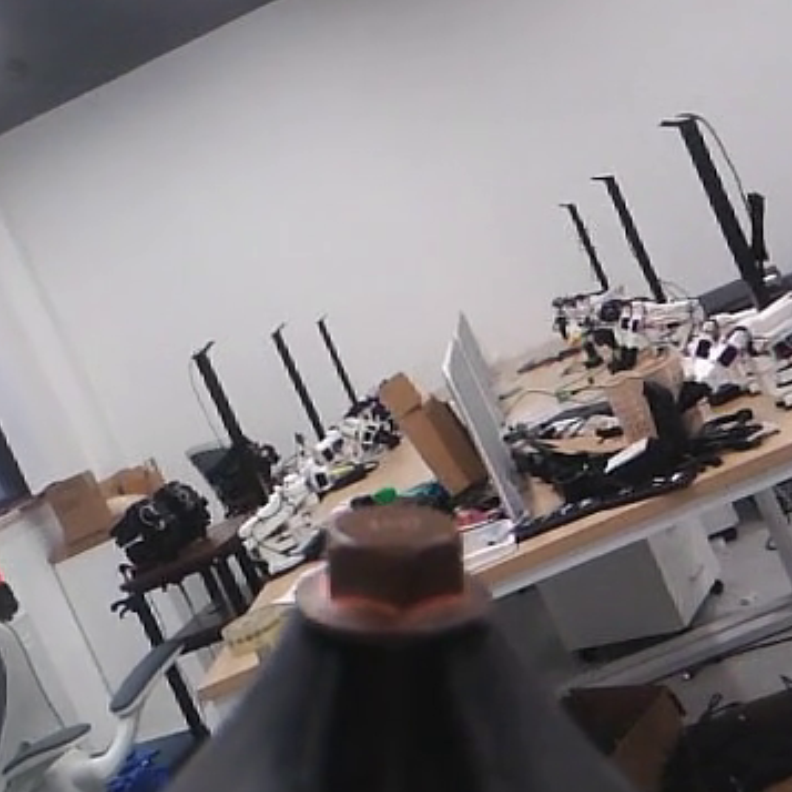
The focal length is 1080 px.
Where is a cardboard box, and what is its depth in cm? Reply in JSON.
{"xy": [433, 424], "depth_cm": 225.3}
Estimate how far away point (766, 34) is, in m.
4.548
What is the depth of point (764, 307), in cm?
198.2
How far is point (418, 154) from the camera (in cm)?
492.1
